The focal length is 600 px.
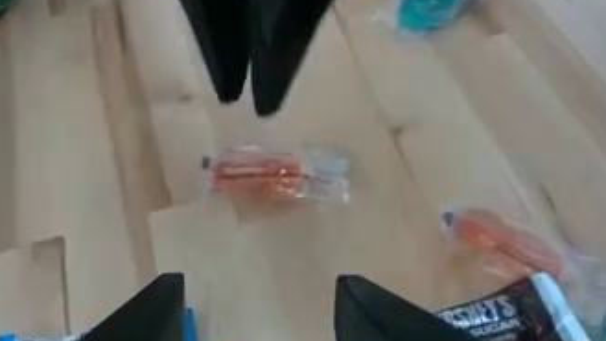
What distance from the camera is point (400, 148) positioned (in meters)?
0.315

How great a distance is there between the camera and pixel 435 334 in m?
0.082

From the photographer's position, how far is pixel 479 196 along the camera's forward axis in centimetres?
29.7

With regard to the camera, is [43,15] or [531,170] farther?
[43,15]

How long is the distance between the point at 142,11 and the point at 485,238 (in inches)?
10.16

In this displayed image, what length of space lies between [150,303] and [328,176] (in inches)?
8.76

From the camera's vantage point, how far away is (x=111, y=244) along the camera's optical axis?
283 mm

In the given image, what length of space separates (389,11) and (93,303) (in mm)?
246

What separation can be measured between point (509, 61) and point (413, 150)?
0.083 m

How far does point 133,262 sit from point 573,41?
0.880 ft

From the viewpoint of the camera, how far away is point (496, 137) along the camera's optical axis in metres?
0.318

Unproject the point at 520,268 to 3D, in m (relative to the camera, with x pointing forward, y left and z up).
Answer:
(0.268, -0.090, -0.042)

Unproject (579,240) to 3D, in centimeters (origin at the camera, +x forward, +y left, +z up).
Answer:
(28.1, -11.9, -3.1)

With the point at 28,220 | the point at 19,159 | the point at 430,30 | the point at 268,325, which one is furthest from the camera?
the point at 430,30

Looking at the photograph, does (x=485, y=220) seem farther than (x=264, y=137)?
No

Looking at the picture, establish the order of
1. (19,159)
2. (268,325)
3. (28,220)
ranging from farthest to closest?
(19,159) > (28,220) > (268,325)

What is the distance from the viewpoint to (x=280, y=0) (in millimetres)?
218

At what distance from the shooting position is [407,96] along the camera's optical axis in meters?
0.337

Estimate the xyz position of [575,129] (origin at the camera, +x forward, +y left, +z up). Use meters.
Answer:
(0.320, -0.132, 0.020)

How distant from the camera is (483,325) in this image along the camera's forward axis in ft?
0.793

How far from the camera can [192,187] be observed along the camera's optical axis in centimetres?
30.3

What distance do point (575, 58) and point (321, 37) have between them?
0.138 m
